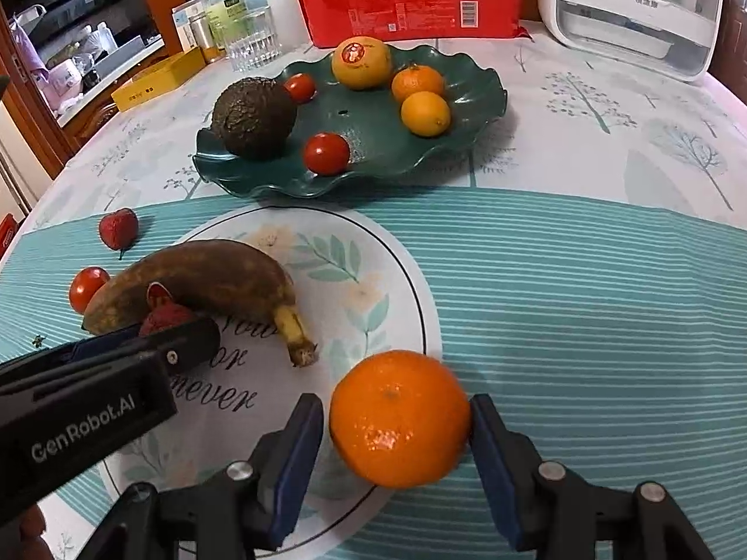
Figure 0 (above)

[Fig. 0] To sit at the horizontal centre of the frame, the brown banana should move right.
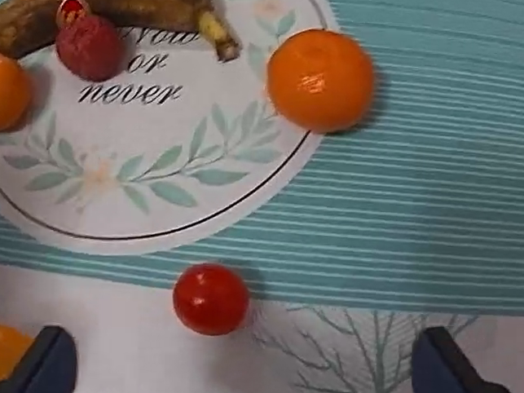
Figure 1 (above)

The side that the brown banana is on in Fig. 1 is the left.
